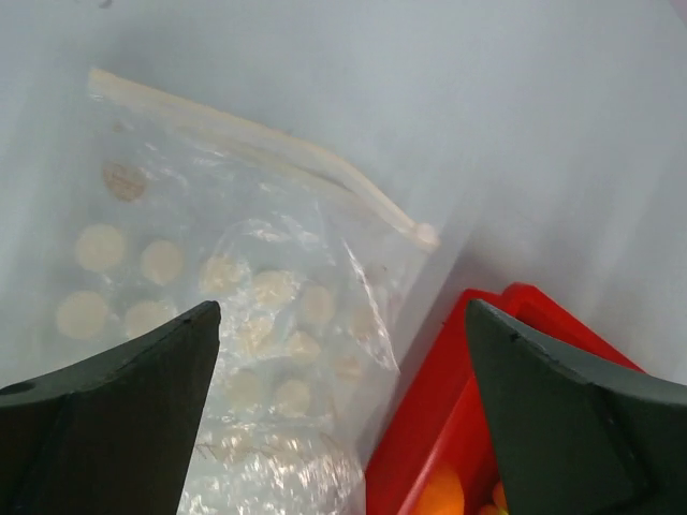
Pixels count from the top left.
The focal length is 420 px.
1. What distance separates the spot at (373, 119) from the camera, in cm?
about 34.2 cm
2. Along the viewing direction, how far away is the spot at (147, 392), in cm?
about 9.6 cm
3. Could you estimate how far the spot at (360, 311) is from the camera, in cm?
about 35.7 cm
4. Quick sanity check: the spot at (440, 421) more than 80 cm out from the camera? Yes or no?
no
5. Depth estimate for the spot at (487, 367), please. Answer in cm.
about 12.9 cm
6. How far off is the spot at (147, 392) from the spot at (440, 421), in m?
about 0.274 m
